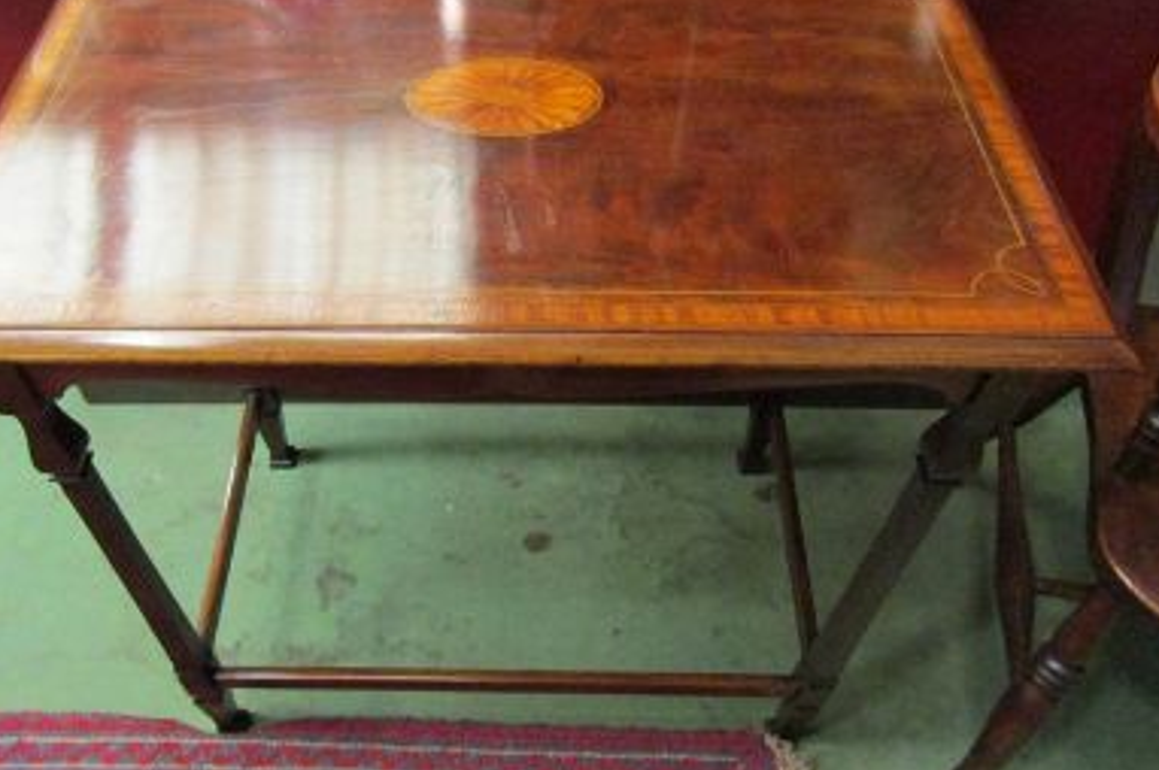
I want to know how far the tapering square table leg at 110,532 is from the mahogany table at 508,222. Give it in centimetres. Leave out the unit. 43.3
Judging by depth only, is the chair leg at 1014,559 nearer to the viewer than the tapering square table leg at 110,532? no
Find the difference in distance from the camera, point 295,477 versus the mahogany table at 508,222. Give it in centimetres. Leave out the unit. 65.2
For the log: distance between the chair leg at 1014,559 and point 295,477 in centimetres? Leave out the unit. 80.8
Tell me the distance from the camera to point 171,231. Give it in centimetres. Leave out the unit. 89.9
Camera distance of point 732,65 in centimetres? Leave out the unit. 102.5
